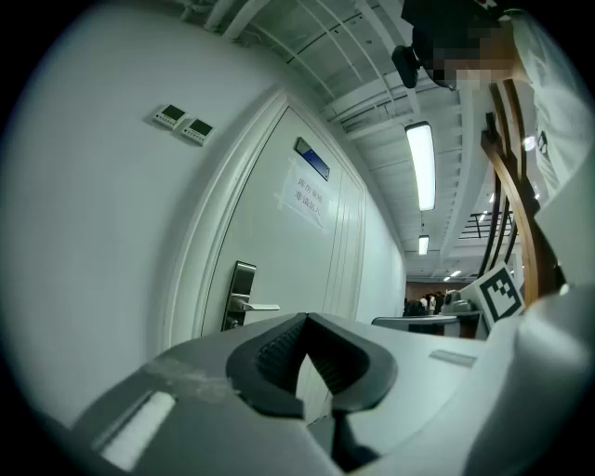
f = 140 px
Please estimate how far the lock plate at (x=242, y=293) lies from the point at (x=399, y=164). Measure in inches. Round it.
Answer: around 70 in
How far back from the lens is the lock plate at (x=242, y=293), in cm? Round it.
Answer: around 42 cm
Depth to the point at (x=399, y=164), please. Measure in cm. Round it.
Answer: around 122 cm
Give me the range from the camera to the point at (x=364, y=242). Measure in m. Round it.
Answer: around 1.07 m
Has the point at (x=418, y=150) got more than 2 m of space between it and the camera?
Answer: no
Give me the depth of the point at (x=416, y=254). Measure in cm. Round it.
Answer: around 298 cm
